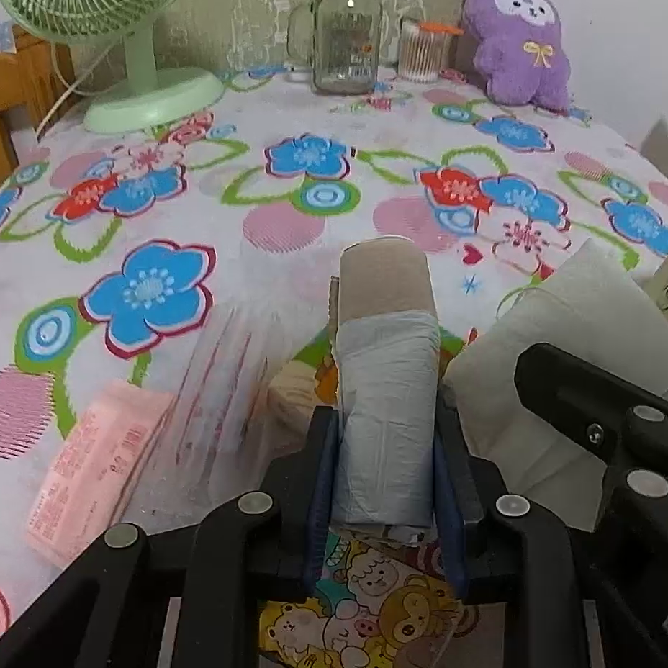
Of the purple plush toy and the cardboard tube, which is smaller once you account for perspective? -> the cardboard tube
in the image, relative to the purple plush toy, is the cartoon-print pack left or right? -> left
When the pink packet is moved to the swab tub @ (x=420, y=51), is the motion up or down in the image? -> up
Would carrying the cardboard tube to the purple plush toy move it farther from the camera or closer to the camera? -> farther
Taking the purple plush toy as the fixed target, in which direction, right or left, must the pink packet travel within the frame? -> right
